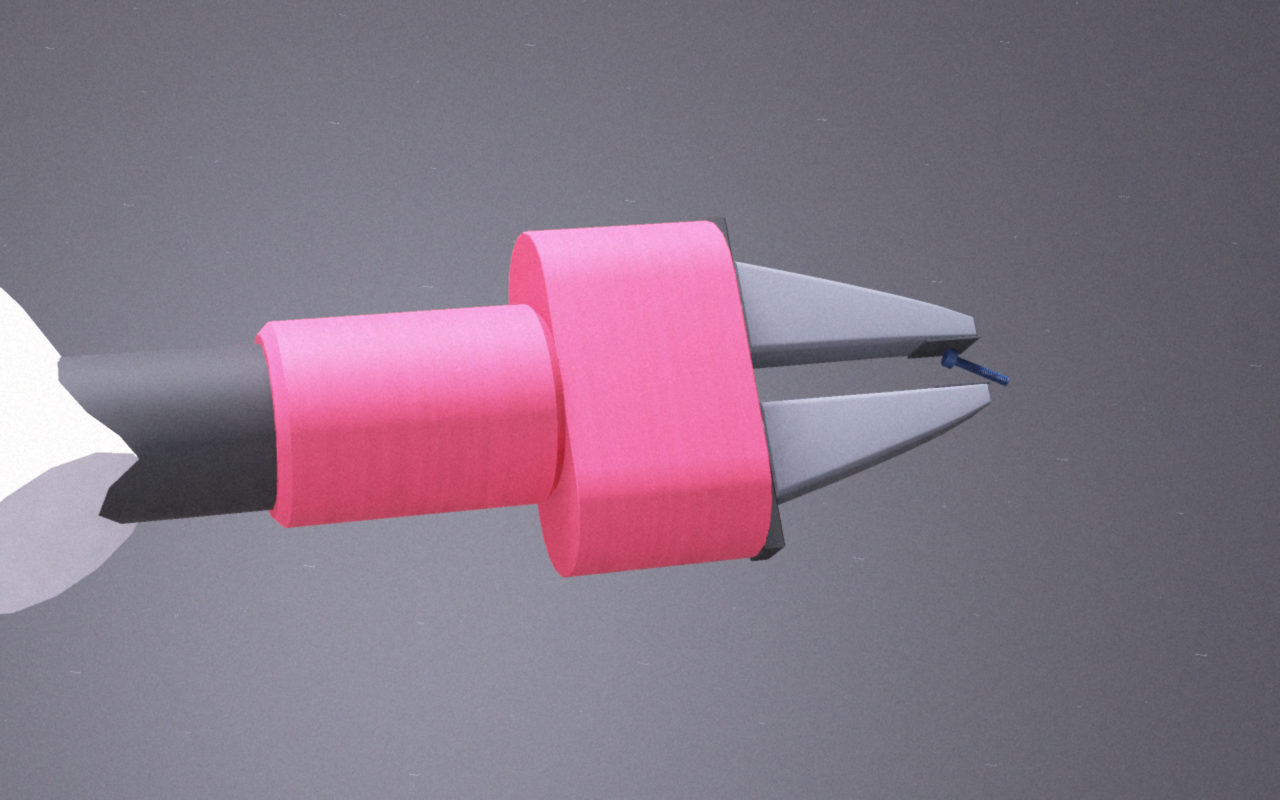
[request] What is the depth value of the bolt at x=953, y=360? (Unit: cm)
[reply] 62.1 cm
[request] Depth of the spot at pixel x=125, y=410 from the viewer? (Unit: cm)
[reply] 53.6 cm
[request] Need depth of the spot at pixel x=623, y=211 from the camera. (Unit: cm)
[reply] 169.0 cm
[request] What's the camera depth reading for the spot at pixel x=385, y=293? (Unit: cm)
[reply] 164.8 cm
